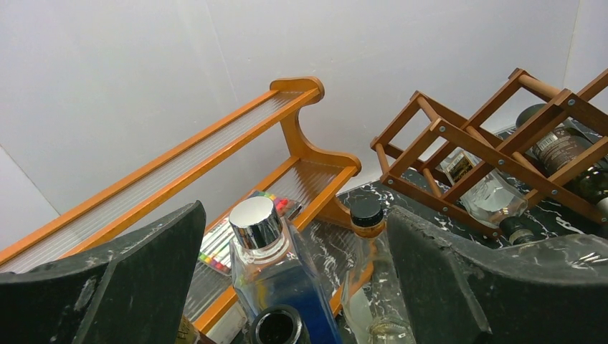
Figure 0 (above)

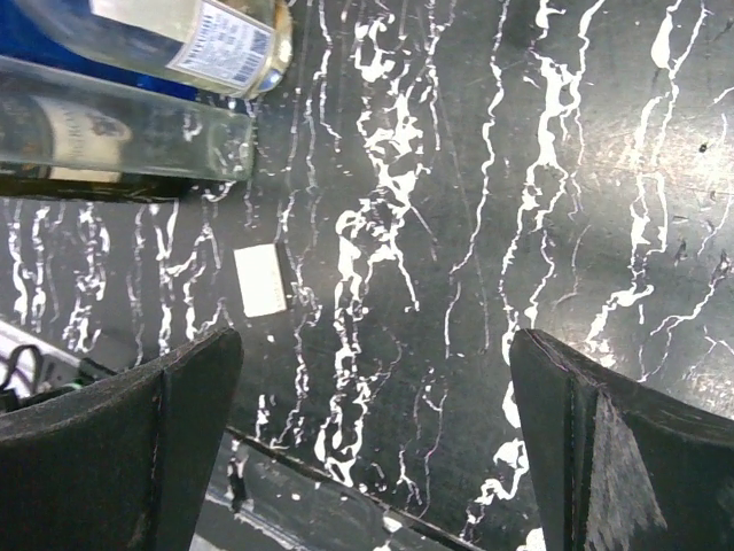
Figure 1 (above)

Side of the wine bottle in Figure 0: right.
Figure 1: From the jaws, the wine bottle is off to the left as seen in the photo.
